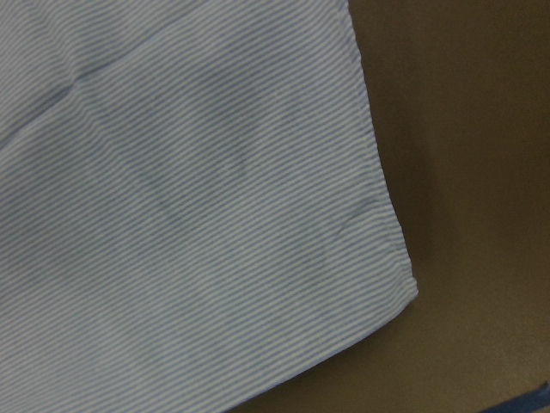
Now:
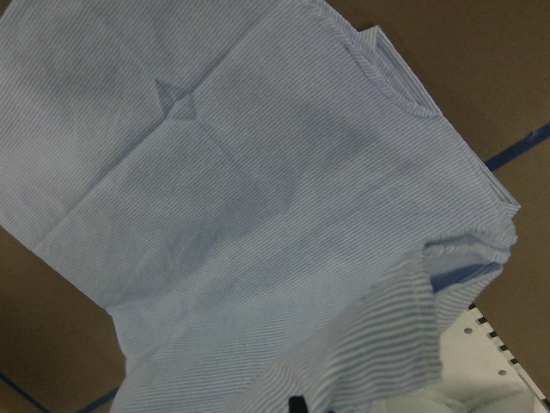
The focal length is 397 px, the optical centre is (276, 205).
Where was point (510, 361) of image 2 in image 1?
out of view
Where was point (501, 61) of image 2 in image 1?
[526, 258]
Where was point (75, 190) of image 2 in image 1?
out of view
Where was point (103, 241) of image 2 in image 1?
out of view
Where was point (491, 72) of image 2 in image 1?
[510, 271]
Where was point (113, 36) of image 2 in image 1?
out of view
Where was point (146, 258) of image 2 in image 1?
out of view
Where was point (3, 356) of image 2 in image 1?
out of view
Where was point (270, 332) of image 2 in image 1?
out of view
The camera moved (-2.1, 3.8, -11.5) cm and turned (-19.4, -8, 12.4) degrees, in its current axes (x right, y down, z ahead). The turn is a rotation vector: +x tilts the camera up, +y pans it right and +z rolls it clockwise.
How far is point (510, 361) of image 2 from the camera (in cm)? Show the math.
In image 1: out of view, so can't triangulate
Estimated depth ≈ 37.2 cm
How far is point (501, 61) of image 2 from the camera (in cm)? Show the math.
In image 1: (526, 258)
Lens distortion: small
Corrected for the turn = (526, 258) rotated by (19.4, 8, -12.4) degrees = (614, 50)
Shift in x = 614 - 501 = 113 px
Pixels from centre = 614 - 276 = 338 px
Depth = (focal length * move right - pixels from centre * move ahead) / shift = (397 * (-2.1) - 338 * (-11.5)) / 113 = (-833.7 - (-3887)) / 113 = 3053.3 / 113 = 27.0 cm
